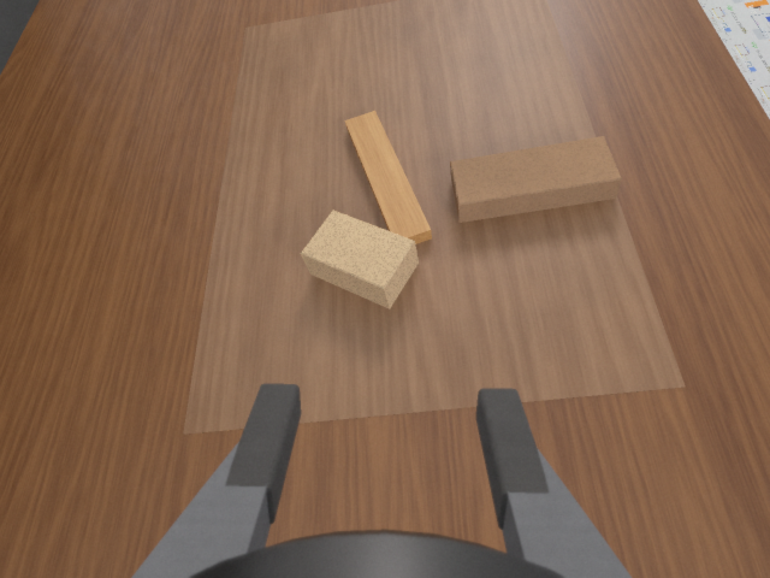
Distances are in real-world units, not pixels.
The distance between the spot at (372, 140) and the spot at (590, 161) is 15 cm.
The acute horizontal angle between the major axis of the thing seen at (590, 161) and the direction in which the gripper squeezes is 6 deg.
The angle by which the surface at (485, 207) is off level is 89 deg.
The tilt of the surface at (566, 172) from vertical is 90 deg.
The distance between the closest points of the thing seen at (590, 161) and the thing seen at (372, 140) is 2 cm.
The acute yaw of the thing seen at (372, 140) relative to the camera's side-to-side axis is 73 deg.
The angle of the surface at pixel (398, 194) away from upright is 90 deg.
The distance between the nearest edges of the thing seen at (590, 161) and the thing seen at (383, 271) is 4 cm.
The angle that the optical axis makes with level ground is 58 deg.
